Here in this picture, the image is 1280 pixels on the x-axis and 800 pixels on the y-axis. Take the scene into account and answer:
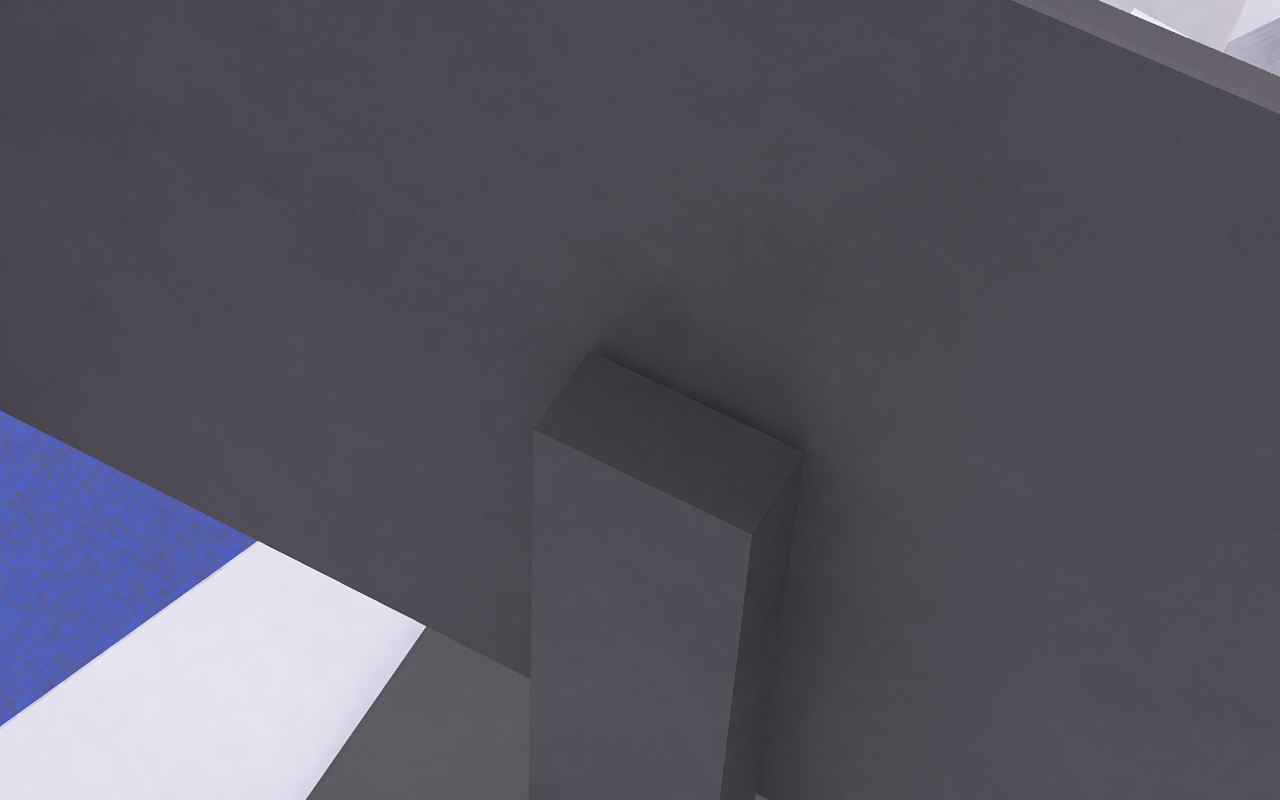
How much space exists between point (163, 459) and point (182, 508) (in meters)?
1.08

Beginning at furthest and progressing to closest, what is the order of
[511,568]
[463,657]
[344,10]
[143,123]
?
[463,657] → [511,568] → [143,123] → [344,10]

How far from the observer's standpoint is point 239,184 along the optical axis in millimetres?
730

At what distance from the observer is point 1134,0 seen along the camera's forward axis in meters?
1.00

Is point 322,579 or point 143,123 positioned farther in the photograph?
point 322,579

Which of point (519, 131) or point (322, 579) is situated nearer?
point (519, 131)

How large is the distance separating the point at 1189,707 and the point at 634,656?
13.6 centimetres

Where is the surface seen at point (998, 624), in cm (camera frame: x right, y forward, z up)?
(8.1, 70.4, -5.1)

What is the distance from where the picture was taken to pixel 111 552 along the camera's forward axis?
1.91 metres

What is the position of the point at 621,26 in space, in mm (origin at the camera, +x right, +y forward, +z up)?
(-4, 612, 74)

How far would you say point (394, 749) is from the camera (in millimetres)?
947

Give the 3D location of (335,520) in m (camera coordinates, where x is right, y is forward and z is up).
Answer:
(-0.082, 0.832, -0.032)

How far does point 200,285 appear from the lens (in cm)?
77.5

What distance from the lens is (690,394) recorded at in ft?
2.29

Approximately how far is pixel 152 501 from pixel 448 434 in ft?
3.90

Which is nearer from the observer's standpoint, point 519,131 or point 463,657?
point 519,131

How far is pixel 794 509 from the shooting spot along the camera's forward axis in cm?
70.7

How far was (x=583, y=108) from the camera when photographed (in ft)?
2.10

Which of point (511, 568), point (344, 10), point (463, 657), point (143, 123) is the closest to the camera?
point (344, 10)

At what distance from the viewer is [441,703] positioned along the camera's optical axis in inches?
37.68

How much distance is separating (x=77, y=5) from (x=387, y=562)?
195mm

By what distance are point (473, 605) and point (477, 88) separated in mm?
213
